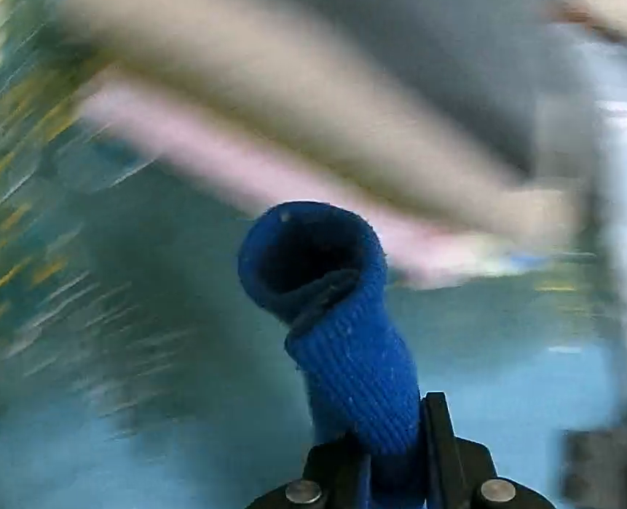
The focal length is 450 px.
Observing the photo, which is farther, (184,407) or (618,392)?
(618,392)

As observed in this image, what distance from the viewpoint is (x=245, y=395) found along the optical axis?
245 millimetres

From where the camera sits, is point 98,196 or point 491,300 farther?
point 491,300

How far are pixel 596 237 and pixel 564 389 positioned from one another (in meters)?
0.203

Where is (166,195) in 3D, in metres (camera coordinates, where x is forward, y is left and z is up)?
(0.268, 0.092, 0.037)

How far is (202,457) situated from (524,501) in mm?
198

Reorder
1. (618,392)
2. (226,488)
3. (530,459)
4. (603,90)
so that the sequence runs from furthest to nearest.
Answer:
(603,90) → (618,392) → (530,459) → (226,488)

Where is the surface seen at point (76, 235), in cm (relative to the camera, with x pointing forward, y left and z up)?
(23.1, 13.7, 1.3)

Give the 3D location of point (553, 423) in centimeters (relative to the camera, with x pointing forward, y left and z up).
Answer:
(35.2, -22.0, -15.8)

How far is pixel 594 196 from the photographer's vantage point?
1.524ft

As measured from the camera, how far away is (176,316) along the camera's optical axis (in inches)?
9.57

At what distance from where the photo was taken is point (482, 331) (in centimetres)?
35.6

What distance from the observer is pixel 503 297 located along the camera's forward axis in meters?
0.388

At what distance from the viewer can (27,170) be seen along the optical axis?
0.745 feet

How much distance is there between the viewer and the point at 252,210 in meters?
0.293

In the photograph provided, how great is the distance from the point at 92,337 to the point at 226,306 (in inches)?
3.21

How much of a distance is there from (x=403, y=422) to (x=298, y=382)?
0.183m

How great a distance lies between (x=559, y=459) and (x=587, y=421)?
0.075 m

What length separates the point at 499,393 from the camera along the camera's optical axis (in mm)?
337

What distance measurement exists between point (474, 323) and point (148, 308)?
0.258m

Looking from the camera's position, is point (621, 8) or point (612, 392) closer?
point (612, 392)

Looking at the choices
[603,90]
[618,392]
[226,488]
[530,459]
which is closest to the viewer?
[226,488]

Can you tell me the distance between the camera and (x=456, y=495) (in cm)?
6.9
